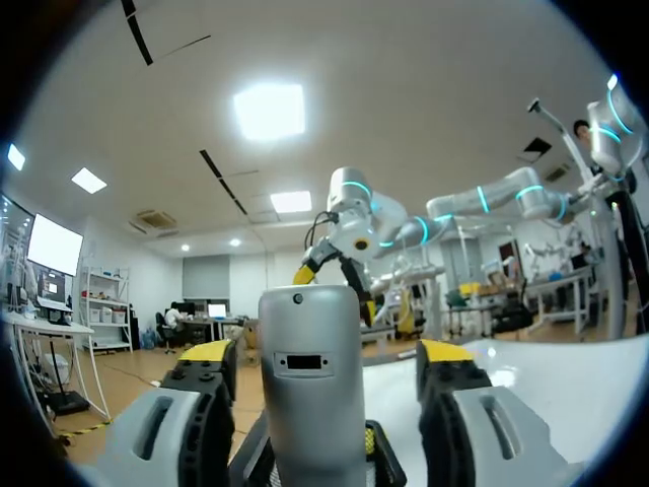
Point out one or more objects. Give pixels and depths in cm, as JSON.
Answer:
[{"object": "probe", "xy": [309, 390], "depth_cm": 7.1}]

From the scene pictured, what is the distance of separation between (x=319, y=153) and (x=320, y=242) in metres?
2.285

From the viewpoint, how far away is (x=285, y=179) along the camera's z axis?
9.061ft

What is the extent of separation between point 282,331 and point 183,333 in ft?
17.860

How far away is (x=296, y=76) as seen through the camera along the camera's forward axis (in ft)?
4.311

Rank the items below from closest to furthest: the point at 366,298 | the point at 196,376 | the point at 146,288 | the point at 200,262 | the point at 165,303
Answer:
1. the point at 196,376
2. the point at 366,298
3. the point at 146,288
4. the point at 165,303
5. the point at 200,262

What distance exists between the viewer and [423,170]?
2751 millimetres

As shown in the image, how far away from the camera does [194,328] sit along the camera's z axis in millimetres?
4055

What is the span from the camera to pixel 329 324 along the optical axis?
3.04 inches

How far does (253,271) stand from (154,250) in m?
2.703

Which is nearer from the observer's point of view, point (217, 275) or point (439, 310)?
point (439, 310)

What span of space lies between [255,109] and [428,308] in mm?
2623

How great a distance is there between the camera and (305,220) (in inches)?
164.00

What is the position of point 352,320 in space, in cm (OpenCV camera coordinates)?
(0.9, 2.7, 8.2)

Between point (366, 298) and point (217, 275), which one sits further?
point (217, 275)

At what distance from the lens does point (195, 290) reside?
4.698m

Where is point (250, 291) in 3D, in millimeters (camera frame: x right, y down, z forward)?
(-1909, 986, 4927)

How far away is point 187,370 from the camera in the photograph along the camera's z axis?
62 millimetres
